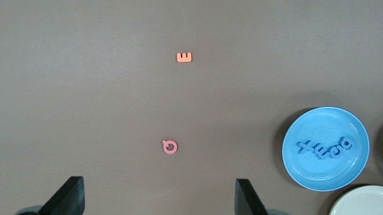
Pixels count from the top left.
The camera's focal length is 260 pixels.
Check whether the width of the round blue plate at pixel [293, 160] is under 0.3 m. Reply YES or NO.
YES
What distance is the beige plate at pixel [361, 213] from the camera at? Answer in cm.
From the lens, the beige plate at pixel [361, 213] is about 61.1 cm away.
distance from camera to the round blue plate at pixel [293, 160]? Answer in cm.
From the lens, the round blue plate at pixel [293, 160] is about 60.3 cm away.
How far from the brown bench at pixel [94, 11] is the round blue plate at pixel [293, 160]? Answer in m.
The real-world distance between the round blue plate at pixel [293, 160] and the brown bench at pixel [94, 11] is approximately 0.578 m.
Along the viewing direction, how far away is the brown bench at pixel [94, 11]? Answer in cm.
The estimated depth of the brown bench at pixel [94, 11] from the camera is 58.7 cm.
